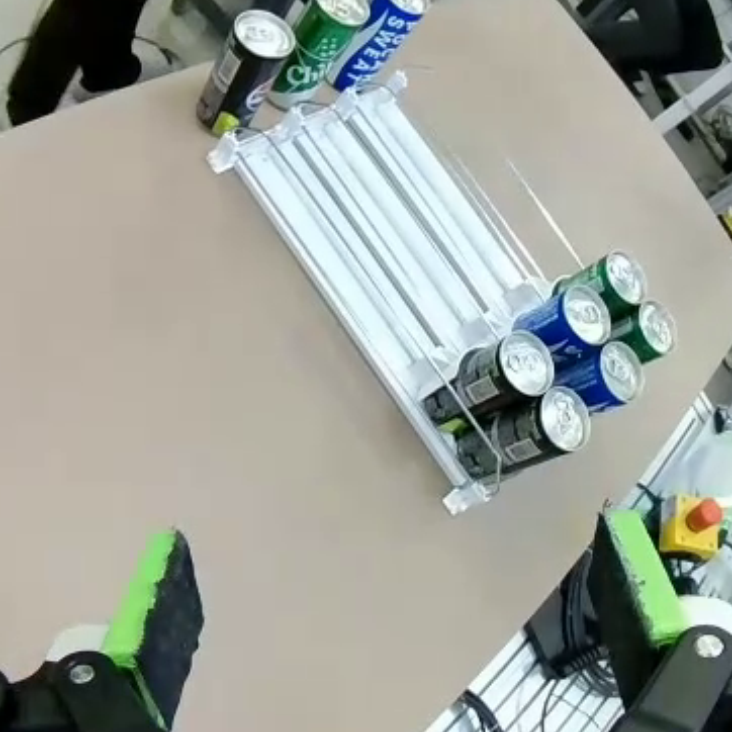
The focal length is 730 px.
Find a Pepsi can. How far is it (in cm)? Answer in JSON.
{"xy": [571, 322], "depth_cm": 55.7}
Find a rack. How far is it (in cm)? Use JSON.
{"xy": [409, 251], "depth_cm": 68.4}
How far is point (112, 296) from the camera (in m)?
0.543
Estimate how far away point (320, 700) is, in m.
0.503
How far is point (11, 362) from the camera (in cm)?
49.0
